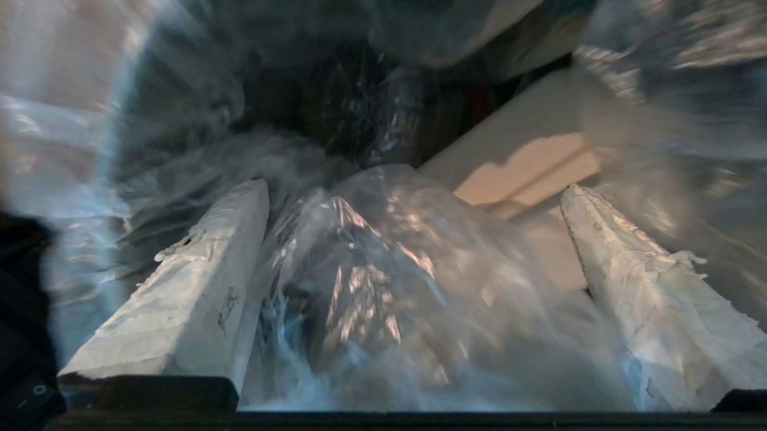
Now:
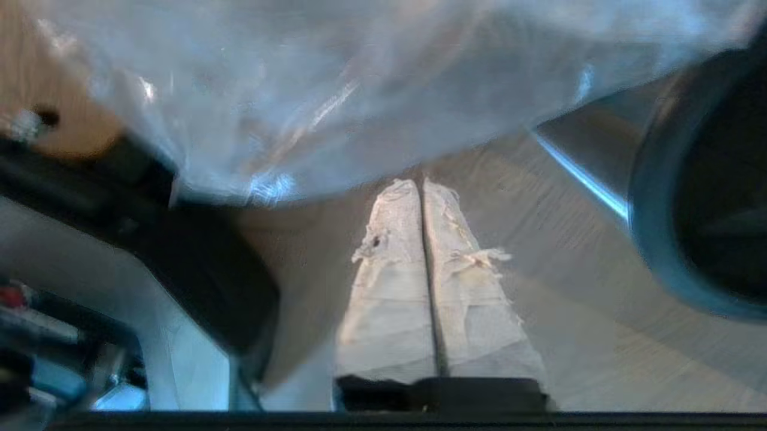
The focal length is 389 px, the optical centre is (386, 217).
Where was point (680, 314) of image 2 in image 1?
out of view
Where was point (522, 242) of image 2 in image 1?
out of view
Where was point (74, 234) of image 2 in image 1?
out of view
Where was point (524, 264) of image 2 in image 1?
out of view
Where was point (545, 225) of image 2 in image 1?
out of view
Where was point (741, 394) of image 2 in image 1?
out of view
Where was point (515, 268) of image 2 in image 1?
out of view
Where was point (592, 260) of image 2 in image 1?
out of view
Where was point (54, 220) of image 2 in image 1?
out of view
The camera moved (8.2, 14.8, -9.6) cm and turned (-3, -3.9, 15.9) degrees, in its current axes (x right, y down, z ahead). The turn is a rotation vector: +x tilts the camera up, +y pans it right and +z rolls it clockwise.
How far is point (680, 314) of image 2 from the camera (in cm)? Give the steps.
Match in image 1: out of view, so can't triangulate
Depth ≈ 58.7 cm
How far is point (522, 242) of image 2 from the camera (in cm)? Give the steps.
Match in image 1: out of view, so can't triangulate
Depth ≈ 55.8 cm
